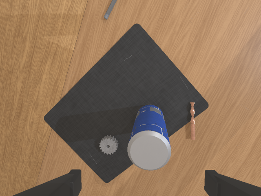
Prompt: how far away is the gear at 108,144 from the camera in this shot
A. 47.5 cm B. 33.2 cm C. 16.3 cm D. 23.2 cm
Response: B

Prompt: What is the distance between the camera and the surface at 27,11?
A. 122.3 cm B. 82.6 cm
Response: A

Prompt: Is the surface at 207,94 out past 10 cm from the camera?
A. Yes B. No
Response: A

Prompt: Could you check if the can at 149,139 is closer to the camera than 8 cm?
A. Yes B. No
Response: B

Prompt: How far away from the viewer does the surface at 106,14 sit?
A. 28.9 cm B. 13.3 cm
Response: A

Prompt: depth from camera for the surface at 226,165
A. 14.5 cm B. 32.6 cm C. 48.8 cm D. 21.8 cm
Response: B

